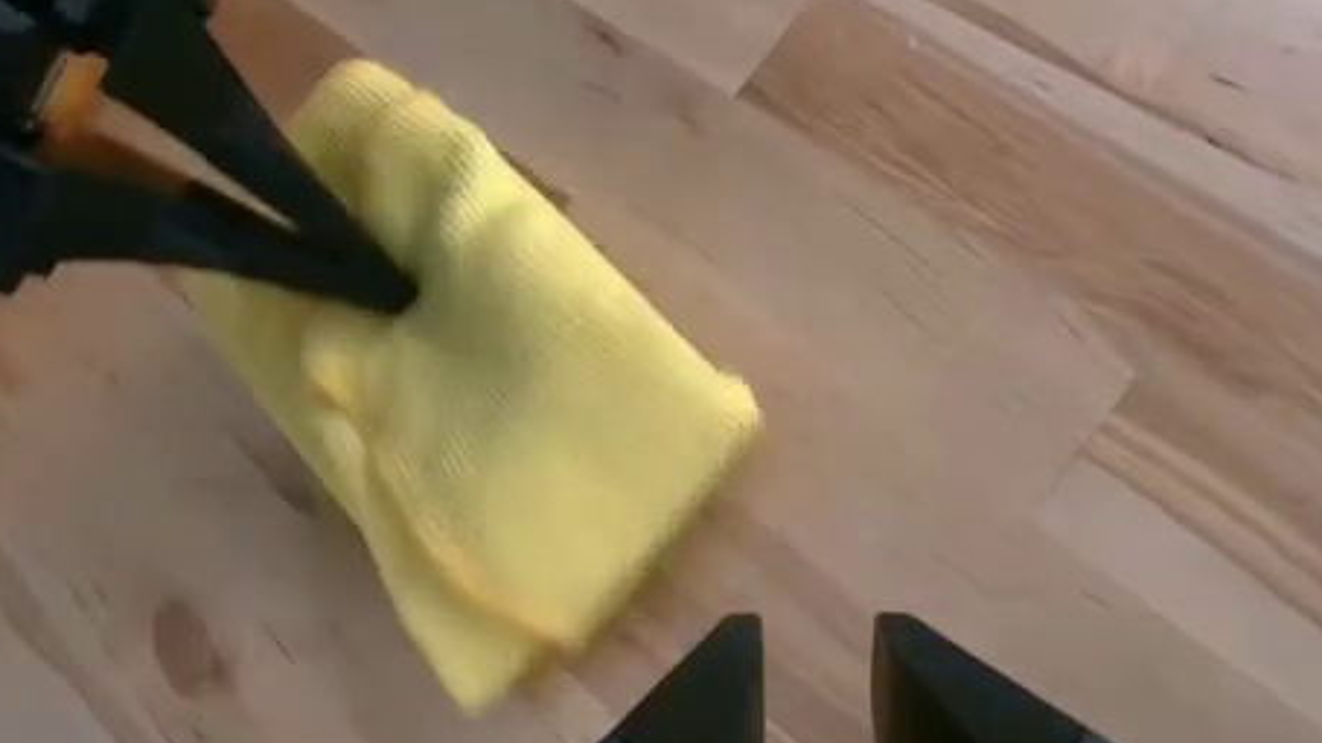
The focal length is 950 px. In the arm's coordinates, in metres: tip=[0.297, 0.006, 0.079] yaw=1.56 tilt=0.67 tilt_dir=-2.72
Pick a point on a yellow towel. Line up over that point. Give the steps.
Yellow towel: at (522, 432)
Where the gripper would land: (924, 681)
Offset right in the image: about -0.085 m
Offset up in the image: about 0.055 m
Image right, in the arm's axes = (cos(yaw), sin(yaw)) = (cos(1.56), sin(1.56)) = (0.011, 1.000)
Image up, in the arm's axes = (-sin(yaw), cos(yaw)) = (-1.000, 0.011)
Move = offset right * image right + offset up * image up = -0.085 * (0.011, 1.000) + 0.055 * (-1.000, 0.011) = (-0.056, -0.084) m
Target = tip + move = (0.297, 0.006) + (-0.056, -0.084) = (0.241, -0.078) m
Distance to move = sqrt((-0.056)^2 + (-0.084)^2) = 0.101 m
Lined up to begin with (within 0.02 m)? 0.101 >= 0.02, so no
